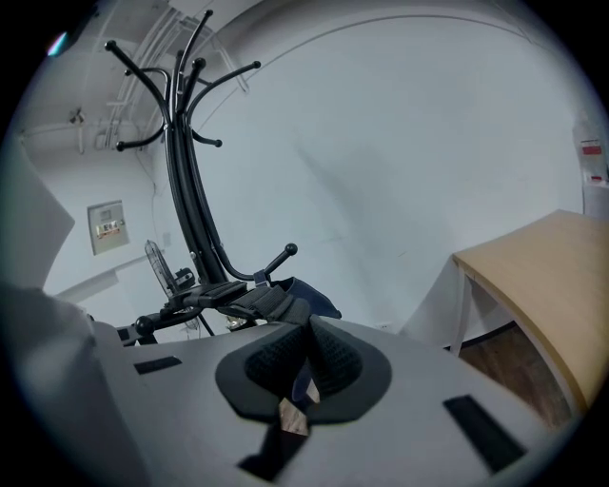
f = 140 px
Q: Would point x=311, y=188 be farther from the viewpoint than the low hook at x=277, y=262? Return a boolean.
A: True
